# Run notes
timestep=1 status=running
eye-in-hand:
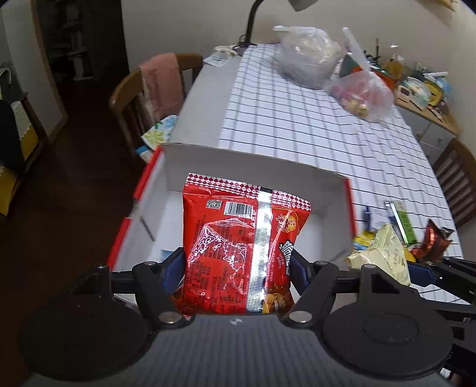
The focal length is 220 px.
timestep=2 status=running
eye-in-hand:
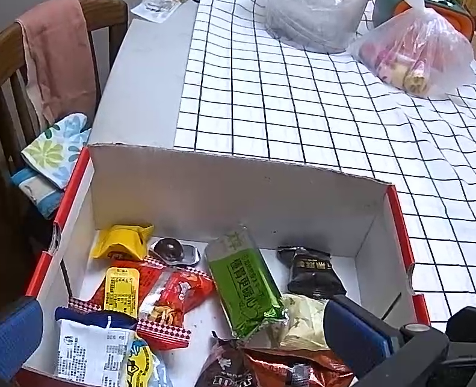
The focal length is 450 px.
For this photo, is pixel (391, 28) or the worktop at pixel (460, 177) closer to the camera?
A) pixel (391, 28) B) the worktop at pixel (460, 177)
B) the worktop at pixel (460, 177)
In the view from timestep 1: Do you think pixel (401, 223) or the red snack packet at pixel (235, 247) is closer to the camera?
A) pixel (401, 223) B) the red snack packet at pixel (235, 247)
B) the red snack packet at pixel (235, 247)
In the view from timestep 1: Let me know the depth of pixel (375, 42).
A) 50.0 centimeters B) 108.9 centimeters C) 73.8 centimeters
C) 73.8 centimeters
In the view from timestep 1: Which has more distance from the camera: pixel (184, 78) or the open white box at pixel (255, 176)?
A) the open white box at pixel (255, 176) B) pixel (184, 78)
B) pixel (184, 78)
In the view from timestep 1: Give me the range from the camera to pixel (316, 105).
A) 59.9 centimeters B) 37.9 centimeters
A) 59.9 centimeters
